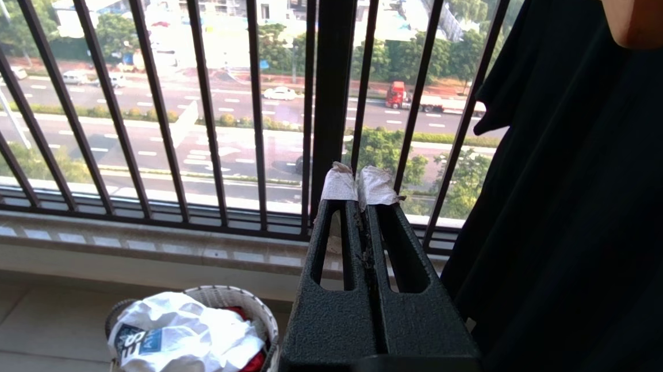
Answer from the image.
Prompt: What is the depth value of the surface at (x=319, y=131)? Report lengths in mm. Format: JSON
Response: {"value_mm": 985}

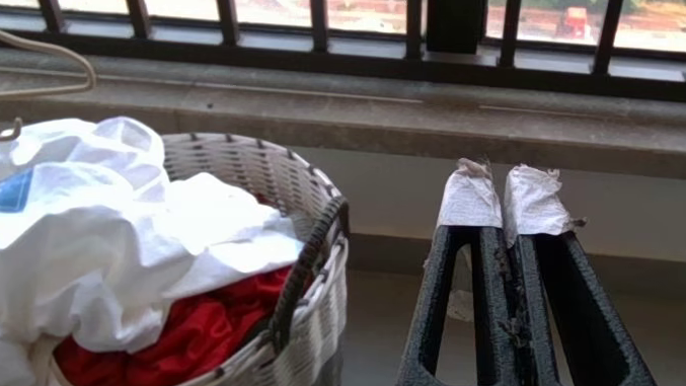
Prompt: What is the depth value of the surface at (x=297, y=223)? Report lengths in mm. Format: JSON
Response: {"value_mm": 703}

